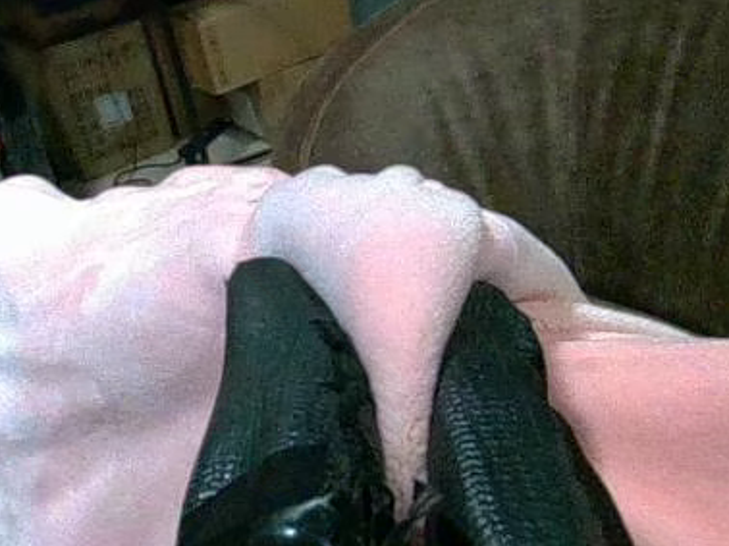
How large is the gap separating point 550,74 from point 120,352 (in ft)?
2.320

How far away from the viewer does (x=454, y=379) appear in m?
0.068

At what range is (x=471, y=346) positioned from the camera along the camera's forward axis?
71mm

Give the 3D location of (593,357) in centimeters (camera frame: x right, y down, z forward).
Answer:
(2.5, 0.9, 8.9)

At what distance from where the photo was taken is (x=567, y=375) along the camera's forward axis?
0.089 meters

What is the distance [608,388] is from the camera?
0.086 m

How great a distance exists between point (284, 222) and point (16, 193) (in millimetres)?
92

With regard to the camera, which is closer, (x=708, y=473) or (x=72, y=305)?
(x=708, y=473)

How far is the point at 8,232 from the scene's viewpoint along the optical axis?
0.143 meters

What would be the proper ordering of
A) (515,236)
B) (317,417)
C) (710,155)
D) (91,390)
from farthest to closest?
(710,155) > (91,390) > (515,236) > (317,417)

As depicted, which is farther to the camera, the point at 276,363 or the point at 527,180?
the point at 527,180

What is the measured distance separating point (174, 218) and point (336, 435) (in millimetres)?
71

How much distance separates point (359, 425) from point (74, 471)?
0.075m

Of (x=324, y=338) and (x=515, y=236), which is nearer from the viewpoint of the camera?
(x=324, y=338)

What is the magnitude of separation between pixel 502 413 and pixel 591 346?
31mm

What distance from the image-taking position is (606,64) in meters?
0.732

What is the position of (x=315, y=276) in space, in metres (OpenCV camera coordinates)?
(-0.005, 0.000, 0.079)

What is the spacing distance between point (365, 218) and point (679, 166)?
684 millimetres

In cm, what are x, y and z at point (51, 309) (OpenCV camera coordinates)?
(-5.0, 0.6, 12.3)

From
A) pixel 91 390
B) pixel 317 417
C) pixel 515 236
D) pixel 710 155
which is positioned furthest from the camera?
pixel 710 155

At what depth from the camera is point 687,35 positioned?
68.7 cm

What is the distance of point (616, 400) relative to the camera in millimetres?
85

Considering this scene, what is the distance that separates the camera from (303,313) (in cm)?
7.3
